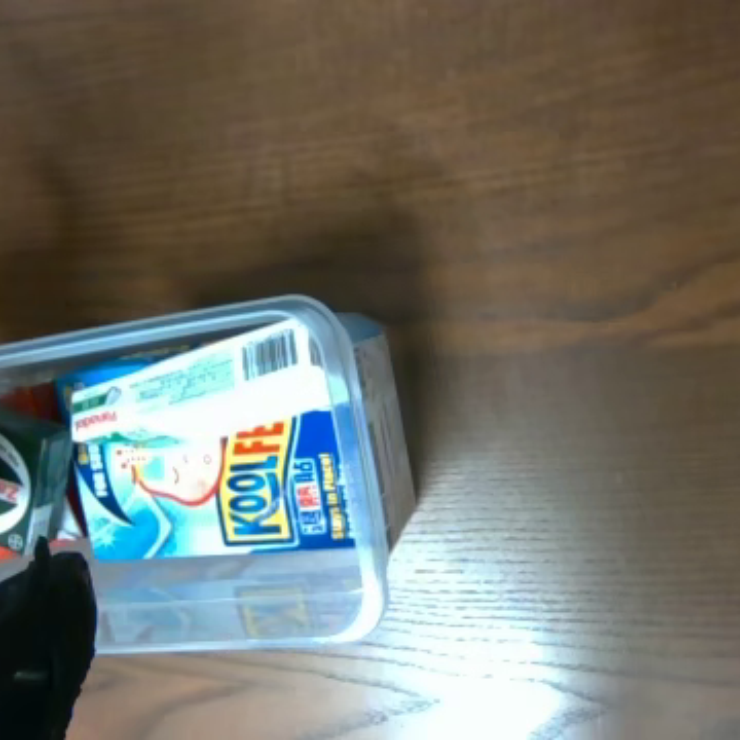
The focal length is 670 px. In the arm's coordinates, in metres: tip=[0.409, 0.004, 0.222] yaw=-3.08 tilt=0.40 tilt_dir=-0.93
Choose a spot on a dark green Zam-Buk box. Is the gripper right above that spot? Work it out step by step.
Dark green Zam-Buk box: pixel (1, 451)
Going straight down, the gripper lands at: (534, 393)
Error right in the picture ≈ -0.247 m
Error up in the picture ≈ -0.028 m
Picture right, in the arm's axes = (cos(yaw), sin(yaw)) = (cos(-3.08), sin(-3.08)) = (-0.998, -0.062)
Picture up, in the arm's axes = (-sin(yaw), cos(yaw)) = (0.062, -0.998)
Move = error right × picture right + error up × picture up = -0.247 × (-0.998, -0.062) + (-0.028) × (0.062, -0.998) = (0.245, 0.043) m
Target = tip + move = (0.409, 0.004) + (0.245, 0.043) = (0.654, 0.047) m
Length of the move = √(0.245² + 0.043²) = 0.249 m
Lined up (within 0.02 m)? 0.249 ≥ 0.02, so no
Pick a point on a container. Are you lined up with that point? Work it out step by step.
Container: pixel (270, 599)
Going straight down, the gripper lands at: (534, 393)
Error right in the picture ≈ -0.116 m
Error up in the picture ≈ -0.093 m
Picture right, in the arm's axes = (cos(yaw), sin(yaw)) = (cos(-3.08), sin(-3.08)) = (-0.998, -0.062)
Picture up, in the arm's axes = (-sin(yaw), cos(yaw)) = (0.062, -0.998)
Move = error right × picture right + error up × picture up = -0.116 × (-0.998, -0.062) + (-0.093) × (0.062, -0.998) = (0.110, 0.100) m
Target = tip + move = (0.409, 0.004) + (0.110, 0.100) = (0.519, 0.104) m
Length of the move = √(0.110² + 0.100²) = 0.149 m
Lined up (within 0.02 m)? 0.149 ≥ 0.02, so no
